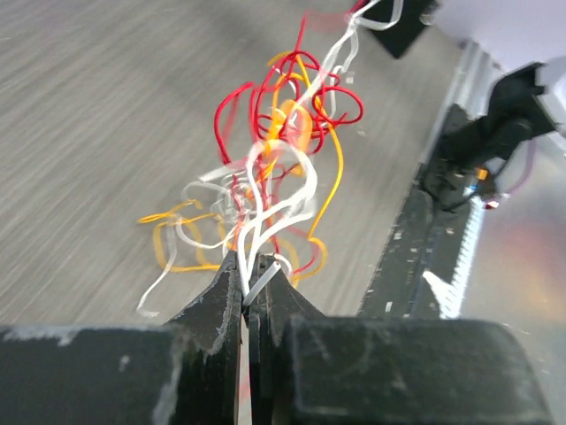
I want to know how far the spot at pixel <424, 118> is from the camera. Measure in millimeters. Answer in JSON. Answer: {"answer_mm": 599}
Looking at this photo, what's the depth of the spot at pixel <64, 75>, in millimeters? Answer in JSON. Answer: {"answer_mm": 346}
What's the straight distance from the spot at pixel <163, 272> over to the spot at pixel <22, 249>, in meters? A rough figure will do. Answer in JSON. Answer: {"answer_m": 0.11}
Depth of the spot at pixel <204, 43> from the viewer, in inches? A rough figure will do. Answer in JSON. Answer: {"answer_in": 17}
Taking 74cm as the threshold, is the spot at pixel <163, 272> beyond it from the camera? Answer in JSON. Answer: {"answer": false}
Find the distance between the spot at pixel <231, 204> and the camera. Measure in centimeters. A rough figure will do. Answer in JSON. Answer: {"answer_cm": 39}
